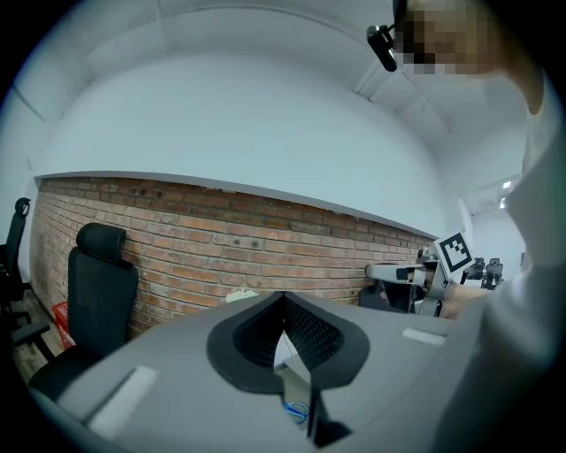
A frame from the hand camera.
[INFO] depth to the spot at pixel column 301, row 175 (centimetres): 57
[INFO] extra depth of the spot at pixel column 298, row 241 over the spot at pixel column 240, row 288 (centimetres): 10
[INFO] the spot at pixel column 387, row 195 camera depth (centimetres): 72
[INFO] distance the spot at pixel column 298, row 241 to the spot at pixel column 301, row 175 (centimetres): 32
[INFO] the spot at pixel column 239, row 206 camera range (centimetres): 62
